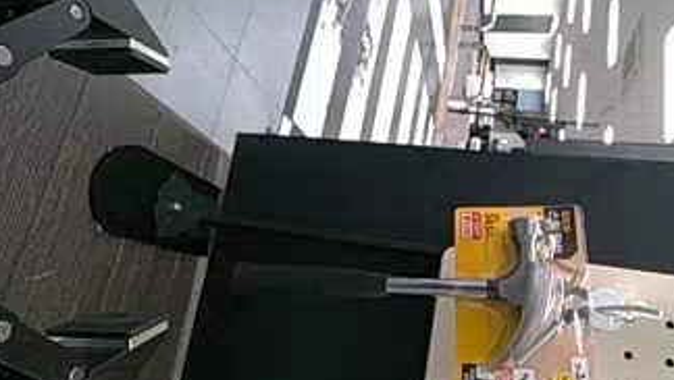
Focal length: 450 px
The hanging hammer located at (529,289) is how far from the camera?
284 mm
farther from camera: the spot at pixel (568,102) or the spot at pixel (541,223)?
The spot at pixel (568,102)
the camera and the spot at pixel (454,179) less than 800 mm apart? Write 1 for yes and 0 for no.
1
